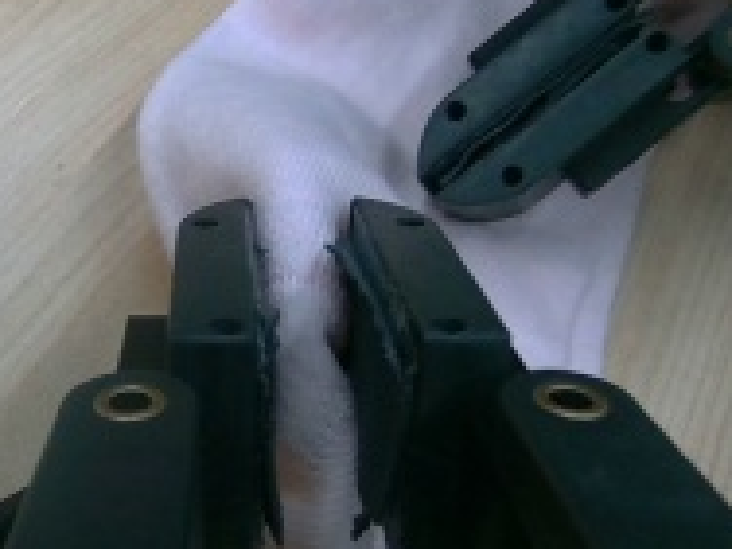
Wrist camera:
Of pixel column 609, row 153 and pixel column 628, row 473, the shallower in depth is pixel column 628, row 473.
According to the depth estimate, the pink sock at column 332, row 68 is 15 cm from the camera.
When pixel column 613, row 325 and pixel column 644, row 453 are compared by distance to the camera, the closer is pixel column 644, row 453.
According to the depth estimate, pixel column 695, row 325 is 16 cm from the camera.
